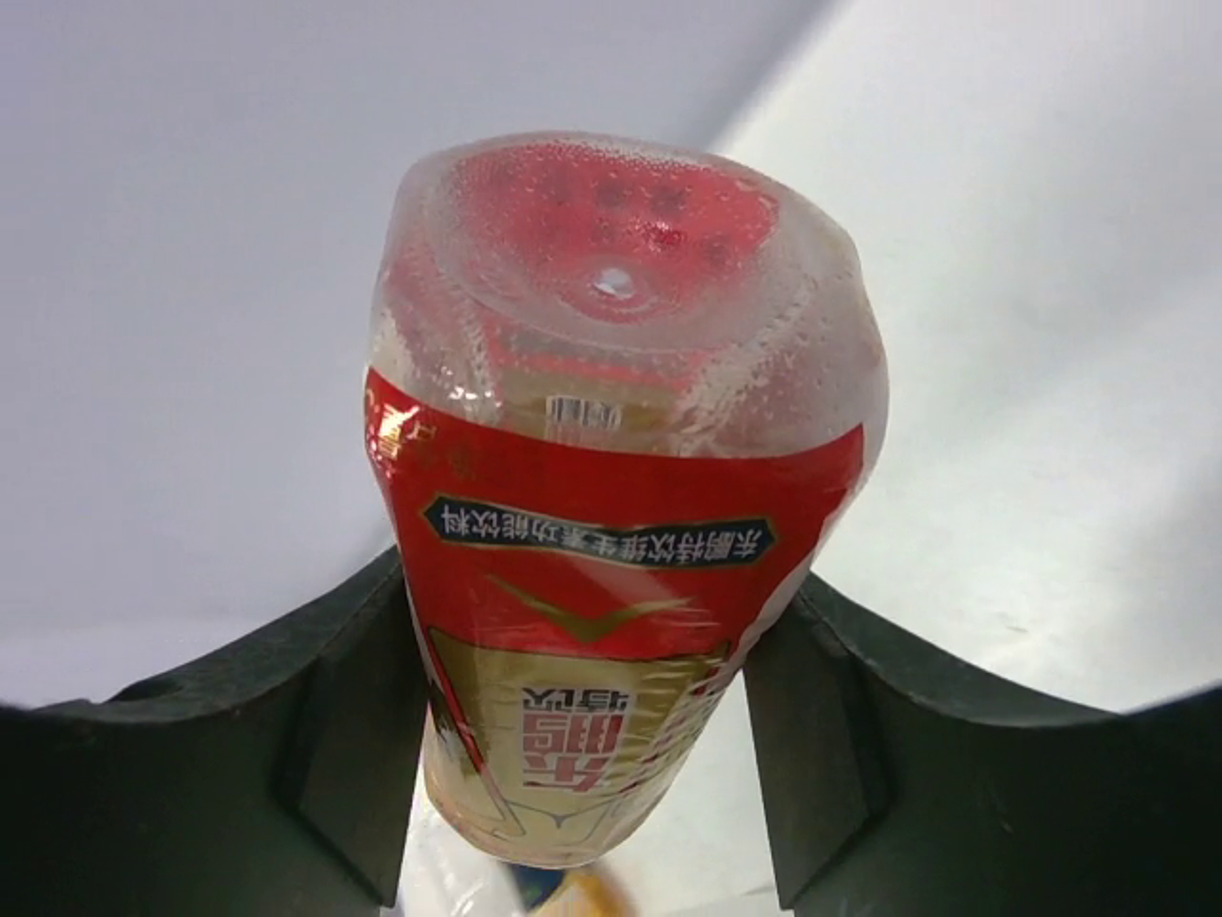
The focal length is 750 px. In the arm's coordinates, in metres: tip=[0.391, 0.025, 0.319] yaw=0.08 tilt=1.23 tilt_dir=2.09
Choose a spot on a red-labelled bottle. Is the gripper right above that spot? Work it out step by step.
Red-labelled bottle: pixel (611, 476)
Going straight down, the gripper lands at: (1103, 562)
Error right in the picture ≈ 0.060 m, after correcting for the viewing angle (in raw pixels, the point is left of the landing spot)
Error up in the picture ≈ 0.005 m
Picture right, in the arm's axes = (cos(yaw), sin(yaw)) = (cos(0.08), sin(0.08)) = (0.997, 0.080)
Picture up, in the arm's axes = (-sin(yaw), cos(yaw)) = (-0.080, 0.997)
Move = error right × picture right + error up × picture up = 0.060 × (0.997, 0.080) + 0.005 × (-0.080, 0.997) = (0.059, 0.010) m
Target = tip + move = (0.391, 0.025) + (0.059, 0.010) = (0.450, 0.035) m
Distance to move = √(0.059² + 0.010²) = 0.060 m
Lined up (within 0.02 m)? 0.060 ≥ 0.02, so no
